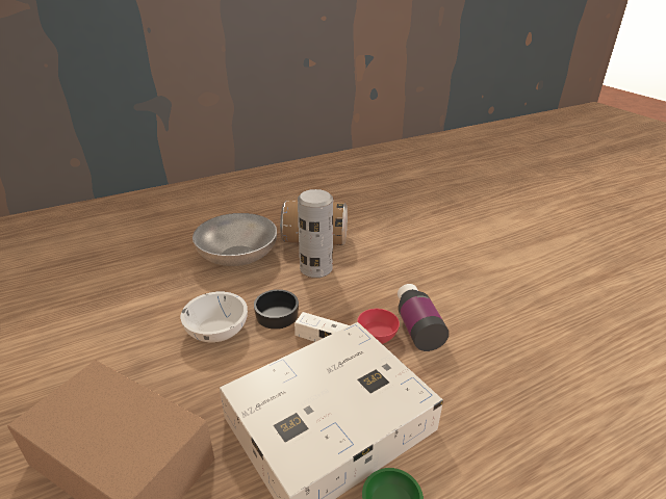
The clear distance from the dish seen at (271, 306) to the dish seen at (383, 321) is 8.7 centimetres.
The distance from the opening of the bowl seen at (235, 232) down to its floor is 4.3 centimetres.
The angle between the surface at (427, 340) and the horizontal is 90 deg.
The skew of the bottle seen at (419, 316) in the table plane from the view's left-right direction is 78 deg.
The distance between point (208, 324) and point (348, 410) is 26.2 centimetres.
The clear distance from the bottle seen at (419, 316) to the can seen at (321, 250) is 12.4 centimetres.
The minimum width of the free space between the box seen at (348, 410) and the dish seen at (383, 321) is 1.4 centimetres.
